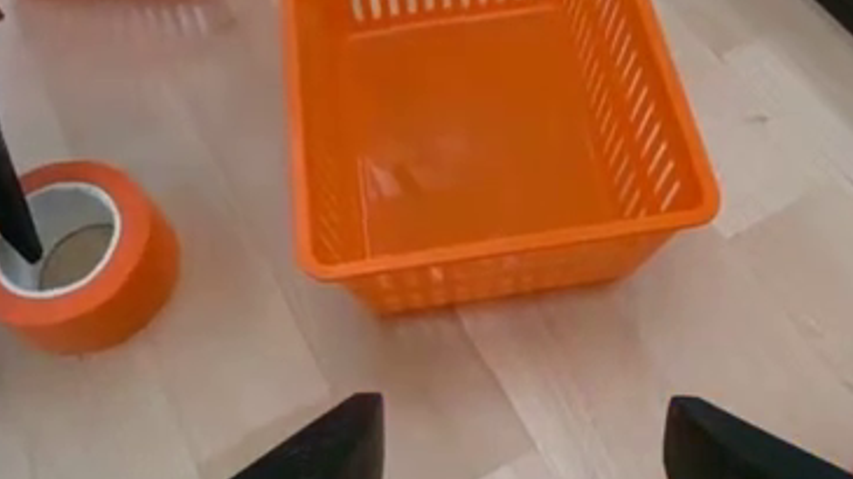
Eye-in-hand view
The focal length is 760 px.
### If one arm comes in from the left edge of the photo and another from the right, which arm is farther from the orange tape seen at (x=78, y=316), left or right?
Right.

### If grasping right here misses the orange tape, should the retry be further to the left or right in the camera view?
Left.

